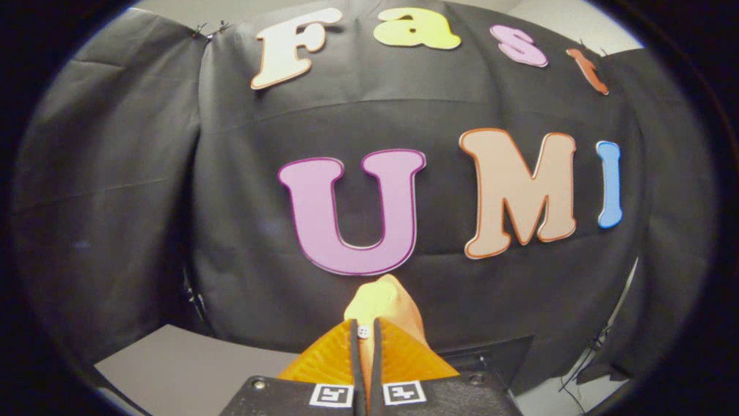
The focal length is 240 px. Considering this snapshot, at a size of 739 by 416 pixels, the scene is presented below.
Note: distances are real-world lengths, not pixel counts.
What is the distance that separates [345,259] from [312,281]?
102 millimetres

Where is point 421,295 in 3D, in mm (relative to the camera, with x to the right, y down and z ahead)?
(115, 217, 484)

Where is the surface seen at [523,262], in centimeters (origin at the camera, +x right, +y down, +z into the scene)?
(35.6, 13.7, 45.9)

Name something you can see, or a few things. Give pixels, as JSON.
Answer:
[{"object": "flat grey tabletop", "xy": [187, 381]}]

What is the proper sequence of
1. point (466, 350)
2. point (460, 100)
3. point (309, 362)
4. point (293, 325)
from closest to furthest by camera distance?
point (309, 362) < point (466, 350) < point (460, 100) < point (293, 325)

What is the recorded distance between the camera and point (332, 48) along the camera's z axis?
0.453 m

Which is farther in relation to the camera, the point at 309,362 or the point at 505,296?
the point at 505,296

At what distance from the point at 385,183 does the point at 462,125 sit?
21.5cm

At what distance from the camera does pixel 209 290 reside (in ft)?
1.734

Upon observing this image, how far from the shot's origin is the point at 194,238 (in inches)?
20.26

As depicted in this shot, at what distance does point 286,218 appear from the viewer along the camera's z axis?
1.639 ft

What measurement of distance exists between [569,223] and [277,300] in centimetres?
75.9

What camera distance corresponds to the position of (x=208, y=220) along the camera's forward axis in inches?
20.13

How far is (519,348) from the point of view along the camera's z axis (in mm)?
276

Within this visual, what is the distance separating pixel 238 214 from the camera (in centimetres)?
50.7

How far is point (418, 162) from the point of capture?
456 mm

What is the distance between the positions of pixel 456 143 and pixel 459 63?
244mm

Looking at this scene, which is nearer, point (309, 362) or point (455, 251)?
point (309, 362)
